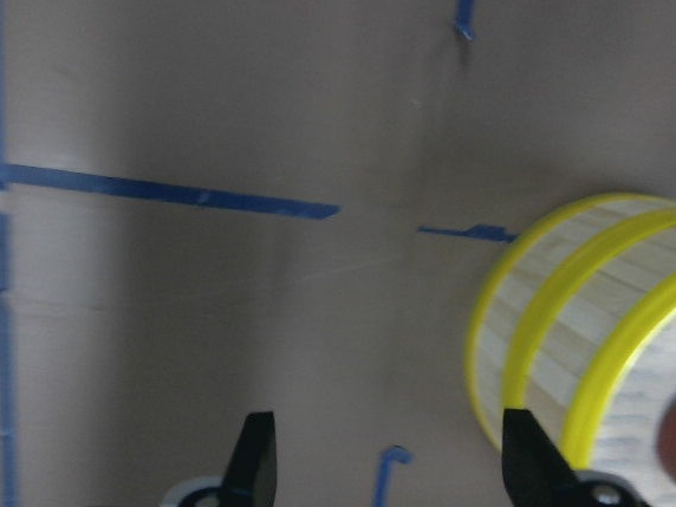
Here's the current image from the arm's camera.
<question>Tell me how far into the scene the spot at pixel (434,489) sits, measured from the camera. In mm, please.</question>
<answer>401 millimetres</answer>
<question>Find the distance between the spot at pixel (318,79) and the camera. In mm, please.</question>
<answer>308 millimetres</answer>
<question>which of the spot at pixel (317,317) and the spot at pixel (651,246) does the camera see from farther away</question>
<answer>The spot at pixel (317,317)</answer>
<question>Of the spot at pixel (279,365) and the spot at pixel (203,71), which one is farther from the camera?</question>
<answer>The spot at pixel (279,365)</answer>
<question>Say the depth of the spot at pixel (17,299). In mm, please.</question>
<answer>311 millimetres</answer>
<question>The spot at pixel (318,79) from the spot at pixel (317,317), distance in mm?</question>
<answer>144 millimetres</answer>
